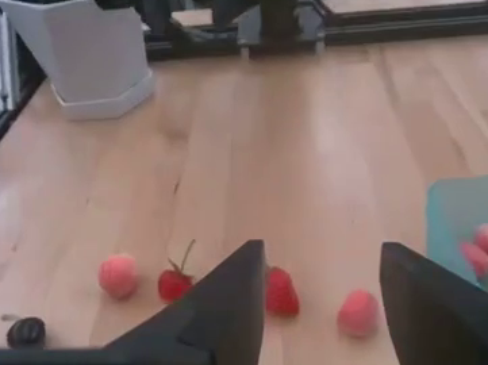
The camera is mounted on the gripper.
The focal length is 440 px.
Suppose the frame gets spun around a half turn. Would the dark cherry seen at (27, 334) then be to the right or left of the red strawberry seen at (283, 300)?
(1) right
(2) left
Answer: 1
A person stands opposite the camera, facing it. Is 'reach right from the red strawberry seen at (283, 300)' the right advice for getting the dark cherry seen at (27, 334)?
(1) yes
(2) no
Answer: 1
